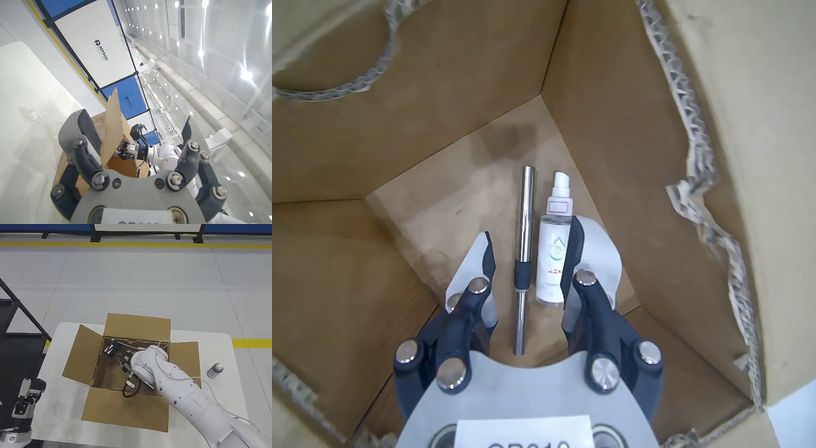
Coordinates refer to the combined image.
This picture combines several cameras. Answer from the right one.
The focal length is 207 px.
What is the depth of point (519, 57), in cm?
13.4
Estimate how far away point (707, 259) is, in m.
0.11
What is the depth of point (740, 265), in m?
0.10
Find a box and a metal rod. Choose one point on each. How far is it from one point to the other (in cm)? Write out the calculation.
Box: at (633, 148), depth ≈ 12.5 cm
Metal rod: at (526, 204), depth ≈ 21.9 cm
Difference across the image ≈ 7.7 cm
Depth difference = 21.9 − 12.5 = 9.4 cm
Distance = √(difference across the image² + depth difference²) = √(7.7² + 9.4²) = 12.2 cm
